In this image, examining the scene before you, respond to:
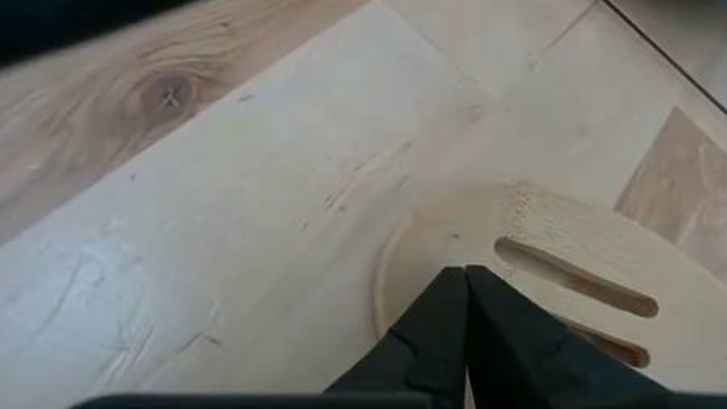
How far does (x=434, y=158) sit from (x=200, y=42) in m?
0.05

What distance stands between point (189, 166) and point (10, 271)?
0.100ft

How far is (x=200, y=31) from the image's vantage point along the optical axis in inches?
4.17

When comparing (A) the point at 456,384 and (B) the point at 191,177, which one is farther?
(B) the point at 191,177

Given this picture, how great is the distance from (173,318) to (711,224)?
0.425 feet

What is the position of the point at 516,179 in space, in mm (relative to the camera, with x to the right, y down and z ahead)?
(35, -6, 116)

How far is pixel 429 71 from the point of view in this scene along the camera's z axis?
11.9 centimetres

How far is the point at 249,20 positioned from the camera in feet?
0.36

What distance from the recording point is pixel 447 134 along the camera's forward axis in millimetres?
115

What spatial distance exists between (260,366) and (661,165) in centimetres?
11.0

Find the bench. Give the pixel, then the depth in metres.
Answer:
(221, 213), 0.096 metres

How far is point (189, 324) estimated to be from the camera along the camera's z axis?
0.09m

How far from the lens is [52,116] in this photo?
9.2 centimetres

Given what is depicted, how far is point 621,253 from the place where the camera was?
116 millimetres

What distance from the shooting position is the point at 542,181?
0.387 feet

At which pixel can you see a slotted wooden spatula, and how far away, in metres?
(606,293), 0.114 metres

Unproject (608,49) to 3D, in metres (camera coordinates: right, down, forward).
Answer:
(0.068, -0.043, 0.138)

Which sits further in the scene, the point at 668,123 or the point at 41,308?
the point at 668,123

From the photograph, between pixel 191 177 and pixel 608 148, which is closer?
pixel 191 177
